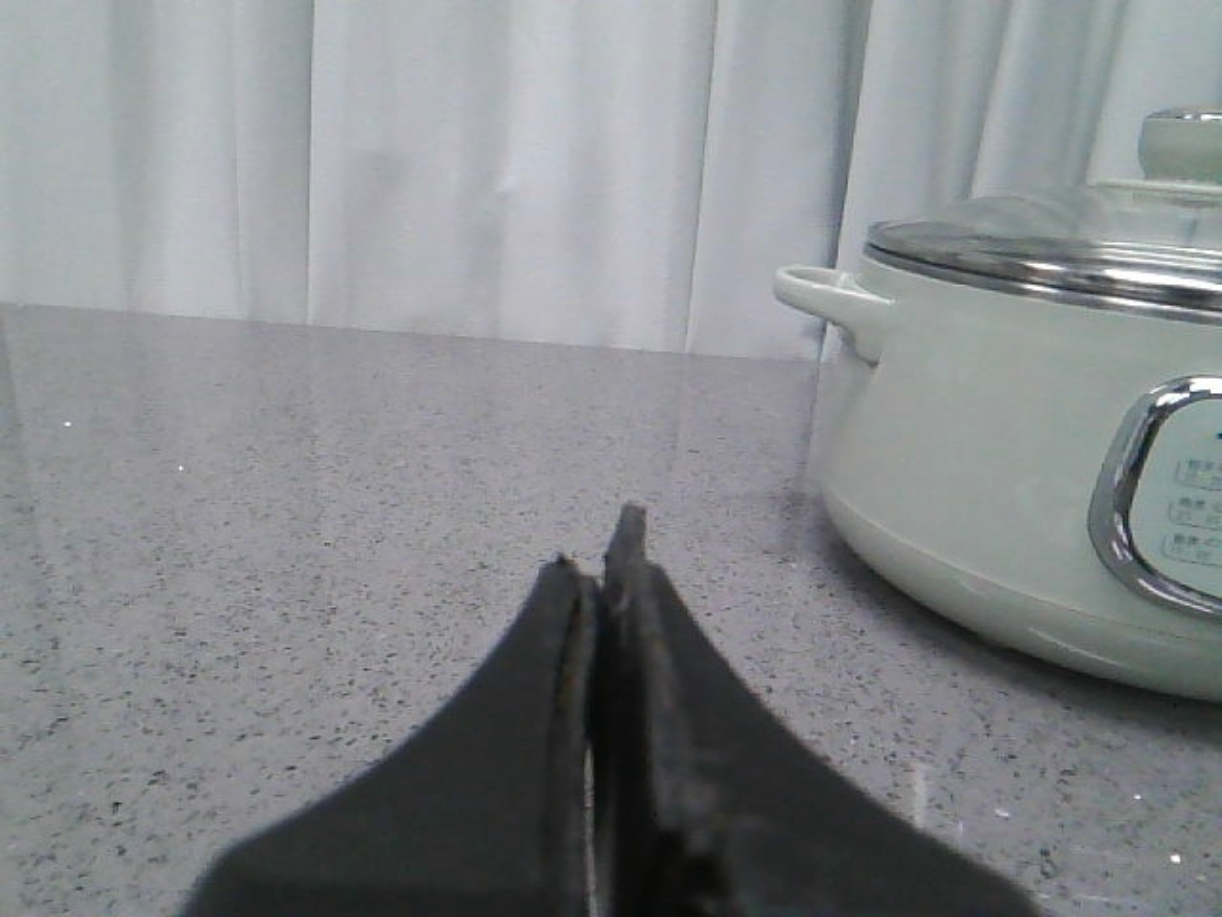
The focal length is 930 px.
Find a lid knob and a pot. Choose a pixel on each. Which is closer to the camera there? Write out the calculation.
Lid knob: at (1180, 138), depth ≈ 34.7 cm
Pot: at (1020, 467), depth ≈ 30.3 cm
Depths: 30.3 < 34.7
Closer to the camera: pot
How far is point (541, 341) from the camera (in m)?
0.788
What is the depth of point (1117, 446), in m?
0.282
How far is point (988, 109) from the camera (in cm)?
73.0
